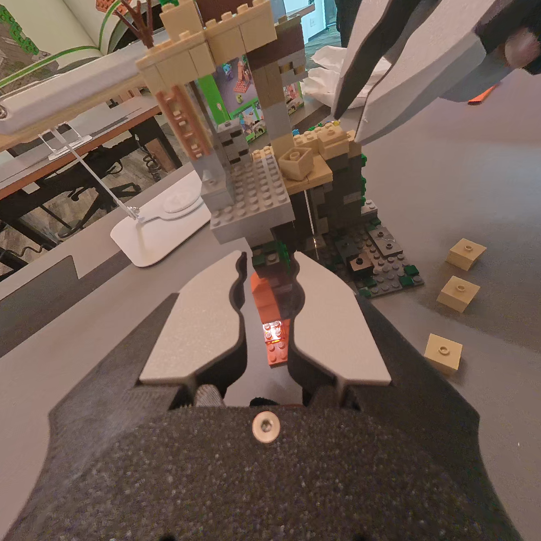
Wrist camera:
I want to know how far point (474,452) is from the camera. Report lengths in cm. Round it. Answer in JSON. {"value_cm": 5}
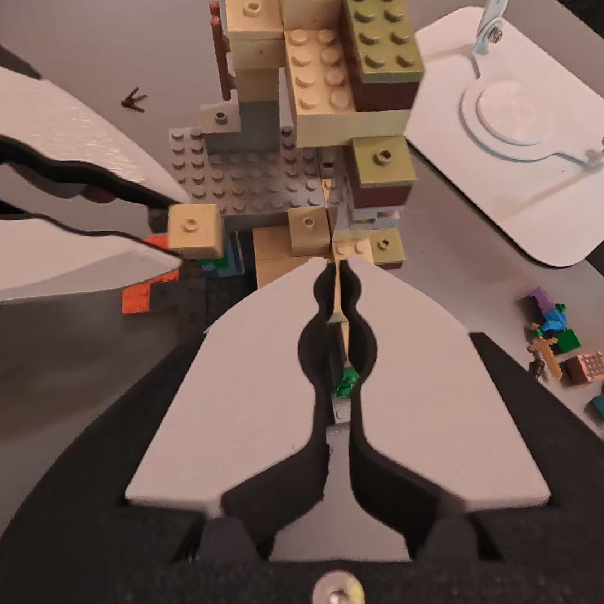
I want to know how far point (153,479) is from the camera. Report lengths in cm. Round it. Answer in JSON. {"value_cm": 7}
